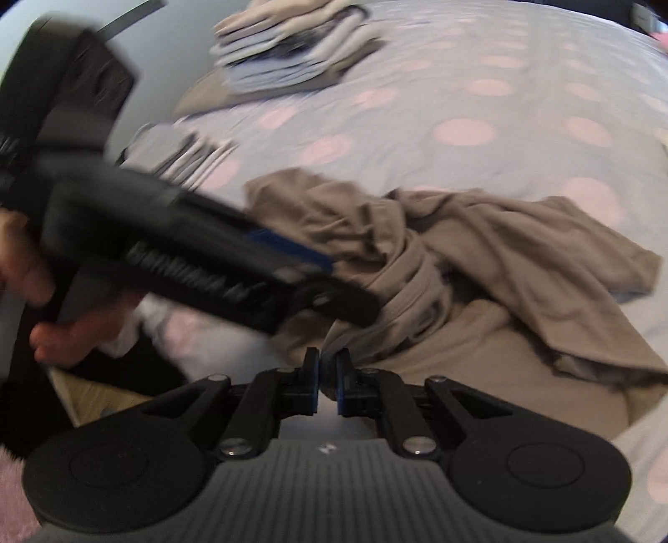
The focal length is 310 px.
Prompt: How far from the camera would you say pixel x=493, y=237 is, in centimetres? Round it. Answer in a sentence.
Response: In camera coordinates, pixel x=493, y=237 has a depth of 18 cm.

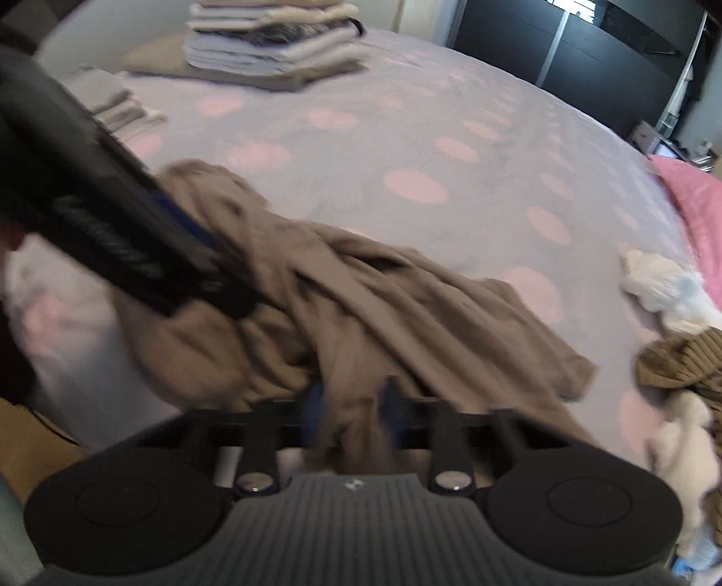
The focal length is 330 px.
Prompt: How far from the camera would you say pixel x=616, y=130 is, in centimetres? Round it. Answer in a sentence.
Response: In camera coordinates, pixel x=616, y=130 has a depth of 152 cm.

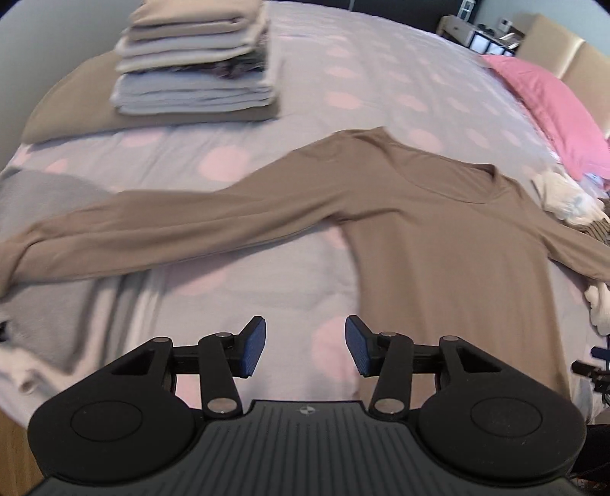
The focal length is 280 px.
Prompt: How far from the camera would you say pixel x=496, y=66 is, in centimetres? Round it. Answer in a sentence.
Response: In camera coordinates, pixel x=496, y=66 has a depth of 84 cm.

